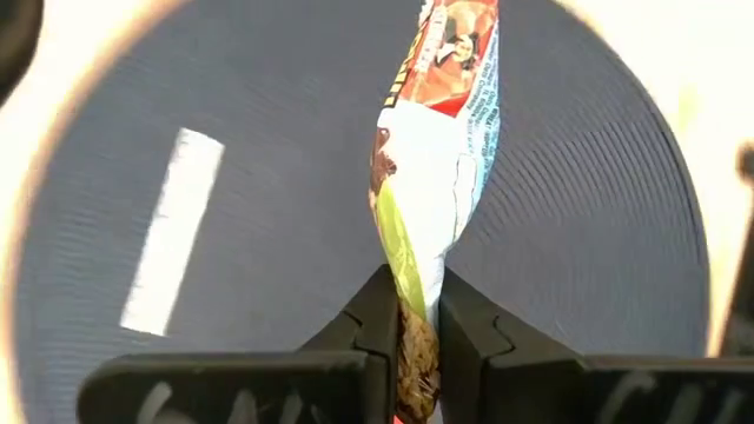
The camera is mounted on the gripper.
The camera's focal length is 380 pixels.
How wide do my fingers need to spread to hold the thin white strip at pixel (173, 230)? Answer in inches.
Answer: 0.8 in
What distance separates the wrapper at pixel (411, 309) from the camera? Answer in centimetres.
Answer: 7.8 cm
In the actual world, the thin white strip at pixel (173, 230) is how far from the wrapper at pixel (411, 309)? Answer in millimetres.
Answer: 143 mm
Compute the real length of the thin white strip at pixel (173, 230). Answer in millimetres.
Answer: 95 mm
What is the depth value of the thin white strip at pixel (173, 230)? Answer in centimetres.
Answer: 17.7 cm
